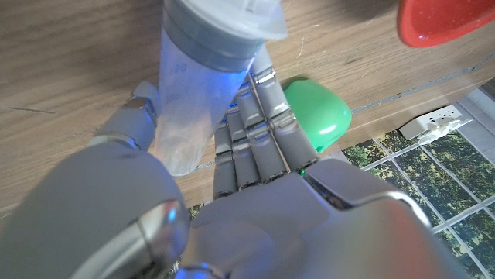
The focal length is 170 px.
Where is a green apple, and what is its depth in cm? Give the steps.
Pixel: (319, 115)
Edge pixels: (301, 79), (338, 138)
Size in pixels = √((338 − 301)² + (138 − 79)²) = 70 px
True size ≈ 6.6 cm
Depth = focal length × true size ÷ size in pixels = 170 × 6.6 ÷ 70 = 16.0 cm
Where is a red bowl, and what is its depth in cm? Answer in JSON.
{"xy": [444, 18], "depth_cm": 11.6}
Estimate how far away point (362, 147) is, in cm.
56.8
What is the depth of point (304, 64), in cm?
16.9
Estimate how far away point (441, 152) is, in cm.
53.3
